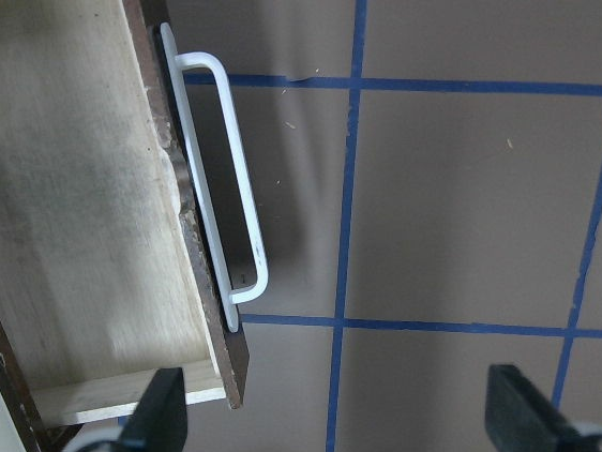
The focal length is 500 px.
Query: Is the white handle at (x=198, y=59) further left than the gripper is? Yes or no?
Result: Yes
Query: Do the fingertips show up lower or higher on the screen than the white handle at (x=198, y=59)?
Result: Lower
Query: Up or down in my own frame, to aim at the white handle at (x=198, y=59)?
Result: Up
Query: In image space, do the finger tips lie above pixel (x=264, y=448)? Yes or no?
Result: Yes
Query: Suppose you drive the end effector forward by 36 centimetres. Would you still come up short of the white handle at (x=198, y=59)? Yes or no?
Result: No
